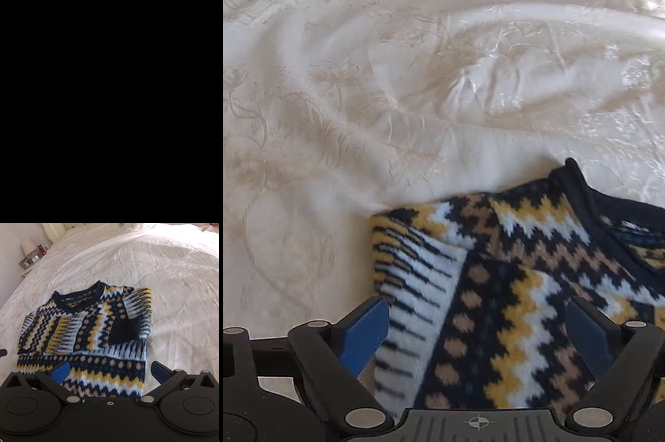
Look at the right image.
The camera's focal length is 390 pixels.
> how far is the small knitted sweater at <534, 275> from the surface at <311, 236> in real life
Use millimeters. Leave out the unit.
152
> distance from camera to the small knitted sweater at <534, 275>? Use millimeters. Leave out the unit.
250
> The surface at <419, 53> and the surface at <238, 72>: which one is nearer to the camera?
surface at <238, 72>
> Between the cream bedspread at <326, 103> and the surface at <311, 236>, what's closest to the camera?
surface at <311, 236>
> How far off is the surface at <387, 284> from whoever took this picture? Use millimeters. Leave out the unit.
224
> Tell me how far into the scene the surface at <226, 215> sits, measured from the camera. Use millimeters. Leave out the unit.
248
